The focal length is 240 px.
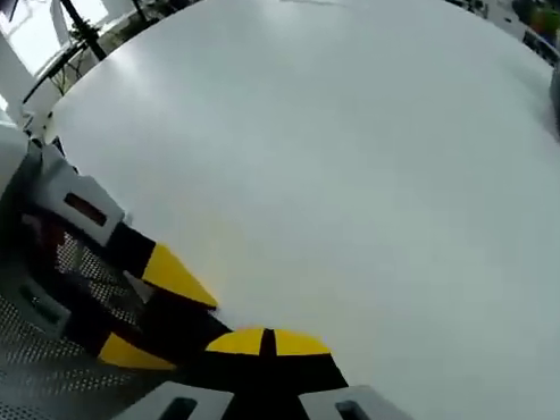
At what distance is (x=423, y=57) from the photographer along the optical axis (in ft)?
0.783

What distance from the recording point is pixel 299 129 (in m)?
0.183

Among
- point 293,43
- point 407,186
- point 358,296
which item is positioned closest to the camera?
point 358,296

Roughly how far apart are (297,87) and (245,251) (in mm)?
172

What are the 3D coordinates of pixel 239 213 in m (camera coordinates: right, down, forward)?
(-0.026, 0.003, 0.151)

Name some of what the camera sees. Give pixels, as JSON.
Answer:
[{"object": "mesh basket", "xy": [2, 397]}, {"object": "black remote", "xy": [184, 320]}]

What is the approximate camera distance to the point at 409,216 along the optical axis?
0.445 ft

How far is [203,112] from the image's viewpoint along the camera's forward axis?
0.213 metres

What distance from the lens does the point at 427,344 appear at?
0.319 ft

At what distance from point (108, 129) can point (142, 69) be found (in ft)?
0.561

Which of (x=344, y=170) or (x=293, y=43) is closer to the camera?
(x=344, y=170)

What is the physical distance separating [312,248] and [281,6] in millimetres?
539

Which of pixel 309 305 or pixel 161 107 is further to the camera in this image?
pixel 161 107

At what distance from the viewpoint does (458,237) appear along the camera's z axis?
0.124 meters

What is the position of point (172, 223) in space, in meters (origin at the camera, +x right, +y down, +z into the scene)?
(-0.075, 0.009, 0.154)

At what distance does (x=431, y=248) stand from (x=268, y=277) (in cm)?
10.0

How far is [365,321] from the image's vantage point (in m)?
0.110

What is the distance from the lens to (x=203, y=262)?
5.41 inches
